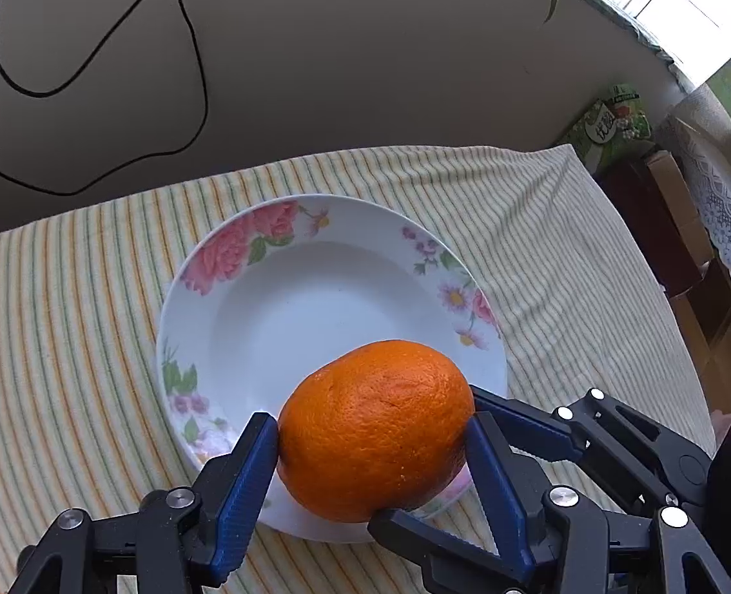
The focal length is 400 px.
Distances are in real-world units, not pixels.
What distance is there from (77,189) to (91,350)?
326 millimetres

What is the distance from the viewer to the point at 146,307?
0.616 feet

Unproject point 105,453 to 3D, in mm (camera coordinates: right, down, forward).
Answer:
(-125, 73, 149)

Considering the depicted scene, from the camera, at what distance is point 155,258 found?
0.201 meters

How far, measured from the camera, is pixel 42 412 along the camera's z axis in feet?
0.469

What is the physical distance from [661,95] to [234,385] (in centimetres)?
114.7

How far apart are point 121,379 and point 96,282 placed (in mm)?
58

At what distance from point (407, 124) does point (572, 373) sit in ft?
1.477

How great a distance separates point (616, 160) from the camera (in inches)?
27.98

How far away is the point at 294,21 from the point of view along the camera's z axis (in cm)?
33.2

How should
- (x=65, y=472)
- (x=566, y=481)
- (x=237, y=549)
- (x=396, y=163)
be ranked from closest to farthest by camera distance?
(x=237, y=549) < (x=65, y=472) < (x=566, y=481) < (x=396, y=163)

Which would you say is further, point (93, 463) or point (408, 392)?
point (93, 463)

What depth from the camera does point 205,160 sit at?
1.491 feet

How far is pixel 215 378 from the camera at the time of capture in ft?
0.559

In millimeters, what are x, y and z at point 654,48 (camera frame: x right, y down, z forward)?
(583, -521, 527)

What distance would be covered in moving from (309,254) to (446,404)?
129 mm

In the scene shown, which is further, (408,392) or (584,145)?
(584,145)

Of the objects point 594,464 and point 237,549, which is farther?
point 594,464

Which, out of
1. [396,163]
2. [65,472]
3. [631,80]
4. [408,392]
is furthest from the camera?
[631,80]

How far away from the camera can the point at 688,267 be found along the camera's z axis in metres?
0.632

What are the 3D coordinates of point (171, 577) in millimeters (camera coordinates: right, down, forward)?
(-34, 47, 49)

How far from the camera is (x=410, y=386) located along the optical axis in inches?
4.50
